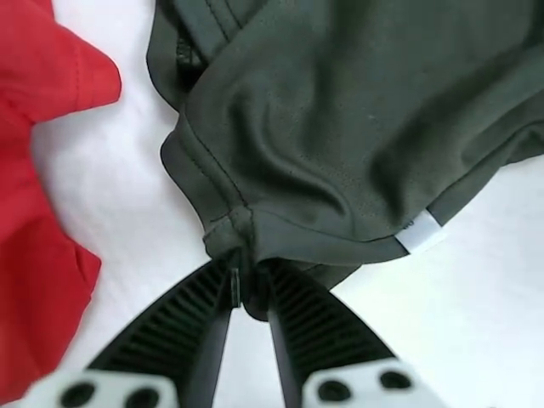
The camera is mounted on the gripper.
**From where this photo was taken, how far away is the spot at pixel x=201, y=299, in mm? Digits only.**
102

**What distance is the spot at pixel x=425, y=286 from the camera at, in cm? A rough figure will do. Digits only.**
18

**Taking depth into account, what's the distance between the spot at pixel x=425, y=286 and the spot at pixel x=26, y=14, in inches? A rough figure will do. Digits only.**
8

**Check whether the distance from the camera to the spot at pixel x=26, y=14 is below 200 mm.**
Yep

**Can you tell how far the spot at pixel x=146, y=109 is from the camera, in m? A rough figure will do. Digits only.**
0.17

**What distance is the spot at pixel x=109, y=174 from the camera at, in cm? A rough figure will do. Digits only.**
18

